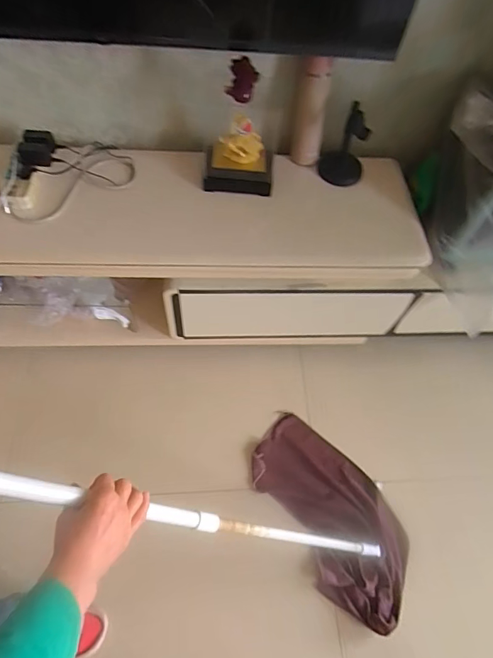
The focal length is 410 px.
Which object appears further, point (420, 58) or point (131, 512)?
point (420, 58)

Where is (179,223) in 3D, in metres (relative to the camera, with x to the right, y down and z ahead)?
(-0.147, -0.233, 0.897)

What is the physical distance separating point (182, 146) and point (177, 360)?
626mm

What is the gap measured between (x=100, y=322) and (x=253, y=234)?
0.490 metres

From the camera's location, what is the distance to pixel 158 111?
0.883m

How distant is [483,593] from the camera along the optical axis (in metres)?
1.238

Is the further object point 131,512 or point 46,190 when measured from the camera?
point 46,190

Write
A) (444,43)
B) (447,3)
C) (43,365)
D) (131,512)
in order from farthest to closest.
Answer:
(43,365)
(444,43)
(447,3)
(131,512)

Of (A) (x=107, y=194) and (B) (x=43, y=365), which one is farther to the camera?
(B) (x=43, y=365)

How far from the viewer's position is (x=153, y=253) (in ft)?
2.788

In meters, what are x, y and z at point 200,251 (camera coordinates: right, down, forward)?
(-0.095, -0.160, 0.848)

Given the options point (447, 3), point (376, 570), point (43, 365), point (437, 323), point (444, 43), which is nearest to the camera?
point (447, 3)

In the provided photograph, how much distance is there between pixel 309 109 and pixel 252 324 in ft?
1.673

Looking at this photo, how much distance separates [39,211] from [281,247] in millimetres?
507

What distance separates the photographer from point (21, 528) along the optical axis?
0.973 metres

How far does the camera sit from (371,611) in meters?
0.885

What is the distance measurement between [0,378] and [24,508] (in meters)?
0.441

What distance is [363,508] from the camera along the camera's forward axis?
3.296 ft

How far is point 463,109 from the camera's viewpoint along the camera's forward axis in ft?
2.470

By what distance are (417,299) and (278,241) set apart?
38.2cm

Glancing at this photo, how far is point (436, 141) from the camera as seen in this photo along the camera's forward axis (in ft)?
3.368

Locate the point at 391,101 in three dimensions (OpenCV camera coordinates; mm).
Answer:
(319, -501, 900)

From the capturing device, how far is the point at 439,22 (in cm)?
74.5
